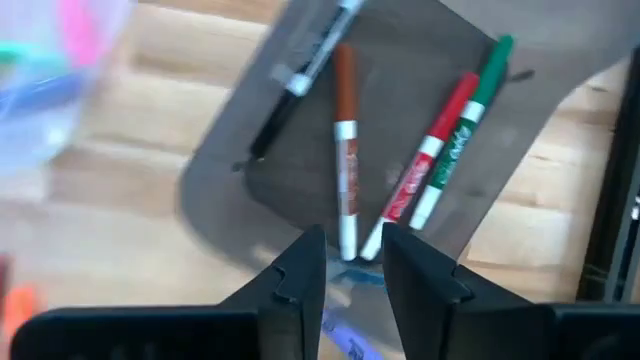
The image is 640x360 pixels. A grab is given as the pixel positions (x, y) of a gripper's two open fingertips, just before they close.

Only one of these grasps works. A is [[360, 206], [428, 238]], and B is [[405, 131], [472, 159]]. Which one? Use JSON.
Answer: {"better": "B", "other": "slips"}

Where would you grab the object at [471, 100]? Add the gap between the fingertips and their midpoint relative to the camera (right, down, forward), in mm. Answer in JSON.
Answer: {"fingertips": [[419, 112], [476, 145]], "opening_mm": 46, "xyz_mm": [82, -34, 215]}

